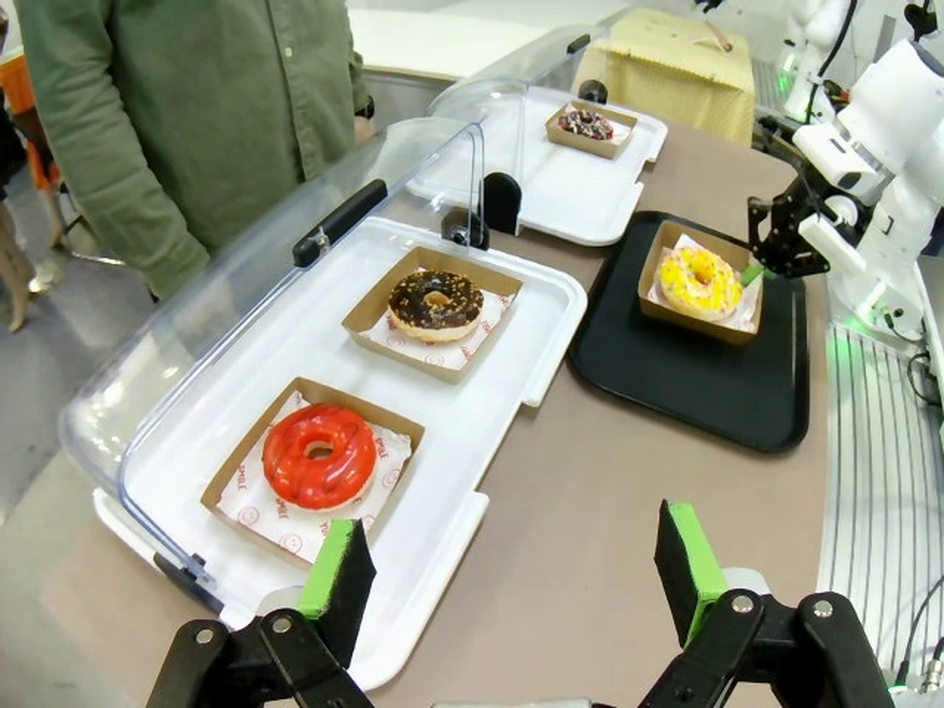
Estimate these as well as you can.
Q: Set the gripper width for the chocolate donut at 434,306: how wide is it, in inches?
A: about 3.6 inches
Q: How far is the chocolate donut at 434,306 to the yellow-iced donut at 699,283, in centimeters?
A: about 28.4 centimeters
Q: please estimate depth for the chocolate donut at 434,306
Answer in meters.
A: about 0.517 meters
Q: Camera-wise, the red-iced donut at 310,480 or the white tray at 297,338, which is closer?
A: the red-iced donut
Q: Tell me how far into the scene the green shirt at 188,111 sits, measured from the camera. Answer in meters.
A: about 0.464 meters
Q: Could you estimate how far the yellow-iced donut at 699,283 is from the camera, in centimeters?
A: about 53.6 centimeters
